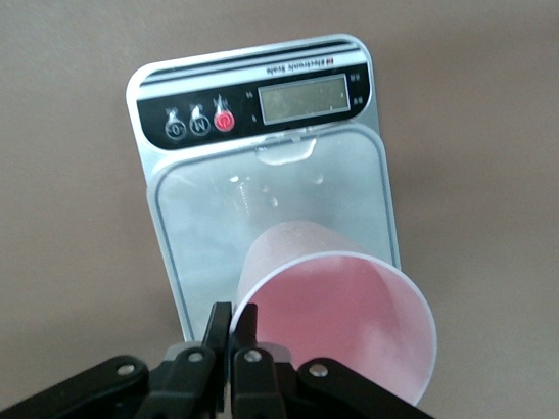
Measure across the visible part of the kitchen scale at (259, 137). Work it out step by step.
Actual size ≈ 14.3 cm
Opposite edges: (149, 207), (385, 157)
Size in pixels = √((385 − 149)² + (207 − 157)²) = 241 px
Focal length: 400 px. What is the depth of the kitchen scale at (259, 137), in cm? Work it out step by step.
Depth = focal length × actual size ÷ size in pixels = 400 × 14.3 ÷ 241 = 23.7 cm
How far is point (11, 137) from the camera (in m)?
0.242
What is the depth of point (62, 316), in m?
0.269
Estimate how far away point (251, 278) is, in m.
0.161
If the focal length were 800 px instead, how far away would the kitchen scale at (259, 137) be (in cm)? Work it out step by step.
Depth = focal length × actual size ÷ size in pixels = 800 × 14.3 ÷ 241 = 47.5 cm
